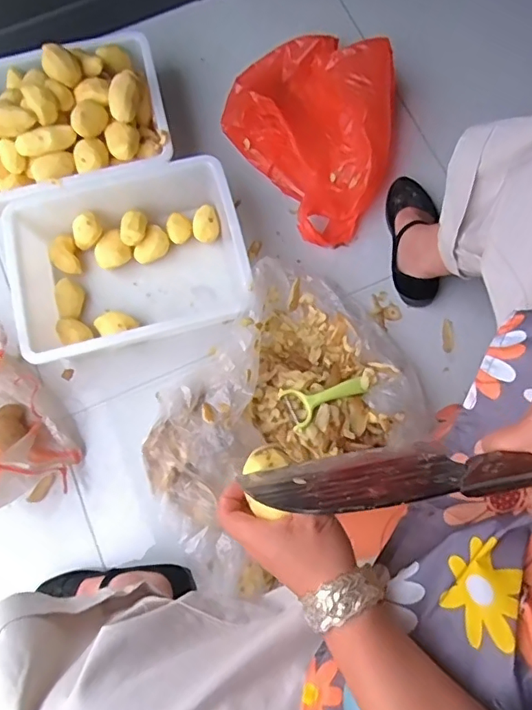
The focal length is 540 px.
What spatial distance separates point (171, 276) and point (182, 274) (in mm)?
19

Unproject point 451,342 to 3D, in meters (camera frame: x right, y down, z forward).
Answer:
(0.293, -0.020, 0.856)

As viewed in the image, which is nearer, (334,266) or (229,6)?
(334,266)

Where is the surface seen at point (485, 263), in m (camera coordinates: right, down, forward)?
(0.240, -0.100, 0.591)

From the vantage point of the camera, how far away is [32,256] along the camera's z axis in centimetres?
85.4

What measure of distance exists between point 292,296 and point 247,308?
0.086 meters

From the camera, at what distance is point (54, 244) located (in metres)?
0.890

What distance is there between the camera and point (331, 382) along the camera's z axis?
2.691ft

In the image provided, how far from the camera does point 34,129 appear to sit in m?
0.830

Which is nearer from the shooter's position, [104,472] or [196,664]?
[196,664]

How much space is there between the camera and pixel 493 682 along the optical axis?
1.167 ft

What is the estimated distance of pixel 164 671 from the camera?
387mm

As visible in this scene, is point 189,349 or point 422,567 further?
point 189,349

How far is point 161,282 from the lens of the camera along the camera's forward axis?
0.906 metres

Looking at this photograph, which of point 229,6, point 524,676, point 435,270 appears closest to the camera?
point 524,676

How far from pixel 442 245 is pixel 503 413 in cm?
31.6

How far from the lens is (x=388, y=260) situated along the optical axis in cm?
92.9

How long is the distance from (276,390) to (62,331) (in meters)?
0.354

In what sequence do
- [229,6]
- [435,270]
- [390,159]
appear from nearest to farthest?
1. [435,270]
2. [390,159]
3. [229,6]

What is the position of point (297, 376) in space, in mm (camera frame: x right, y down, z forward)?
(48, 33, 815)

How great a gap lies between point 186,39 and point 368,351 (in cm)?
76.4

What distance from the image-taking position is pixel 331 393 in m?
0.808

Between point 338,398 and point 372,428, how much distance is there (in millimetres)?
67
